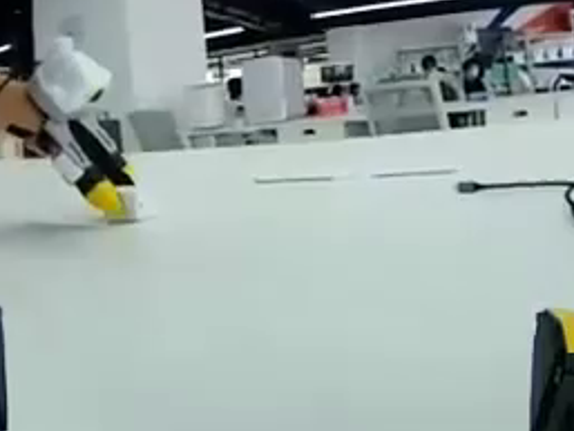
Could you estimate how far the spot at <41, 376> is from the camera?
19.0 centimeters
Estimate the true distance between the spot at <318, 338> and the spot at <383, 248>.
13.5 centimeters
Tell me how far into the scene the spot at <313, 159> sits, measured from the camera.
89.9 centimeters
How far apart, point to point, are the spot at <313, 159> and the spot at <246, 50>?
487.2 centimeters
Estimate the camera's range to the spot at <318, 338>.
22.2 centimeters
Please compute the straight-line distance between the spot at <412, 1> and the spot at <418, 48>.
61.4 centimeters
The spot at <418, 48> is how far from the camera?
541.8 centimeters
